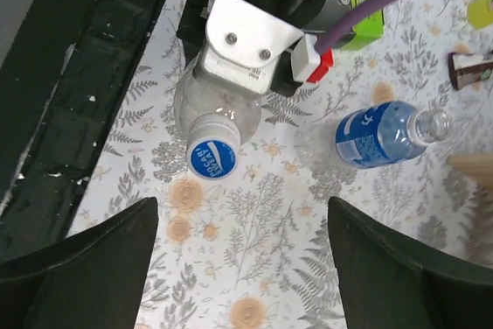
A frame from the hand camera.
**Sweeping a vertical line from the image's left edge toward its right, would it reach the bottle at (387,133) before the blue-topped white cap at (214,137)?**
No

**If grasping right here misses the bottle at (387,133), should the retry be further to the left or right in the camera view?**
Right

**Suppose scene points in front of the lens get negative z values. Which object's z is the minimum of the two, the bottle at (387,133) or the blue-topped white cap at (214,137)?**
The bottle

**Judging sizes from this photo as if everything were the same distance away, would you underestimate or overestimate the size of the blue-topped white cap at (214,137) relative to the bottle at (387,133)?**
Overestimate

